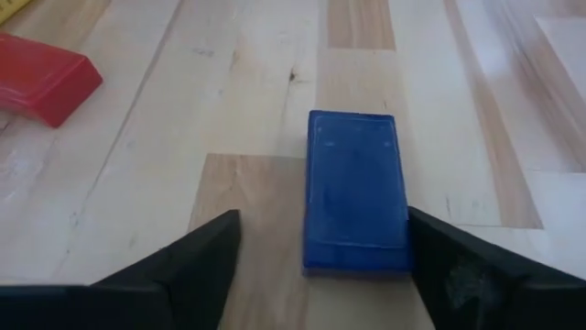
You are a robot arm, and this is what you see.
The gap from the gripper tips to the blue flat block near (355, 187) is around 0.9 in.
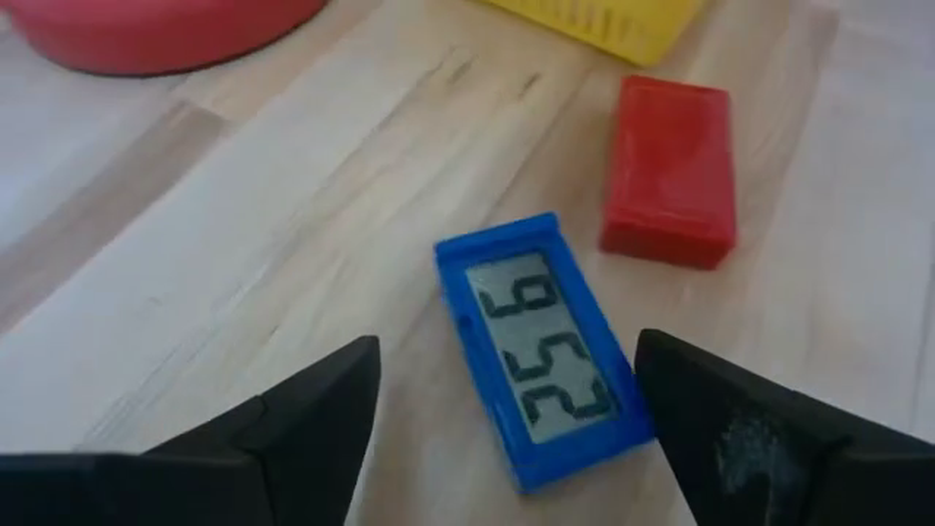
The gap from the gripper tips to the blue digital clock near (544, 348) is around 0.3 in.
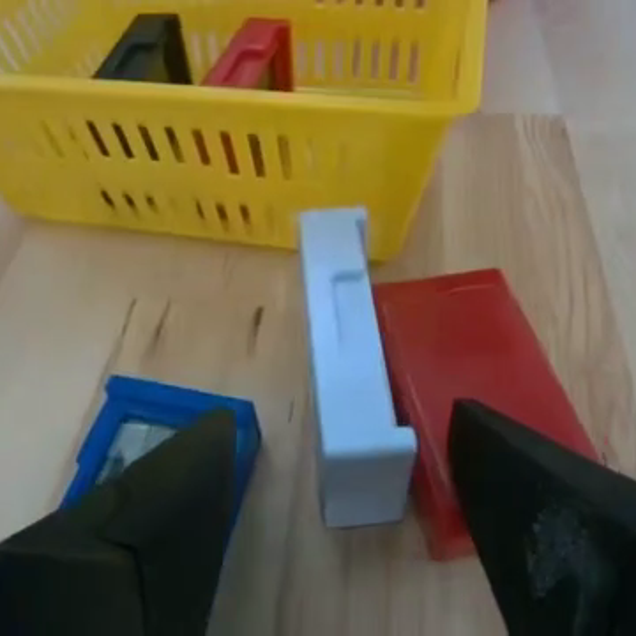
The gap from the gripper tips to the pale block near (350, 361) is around 0.5 in.
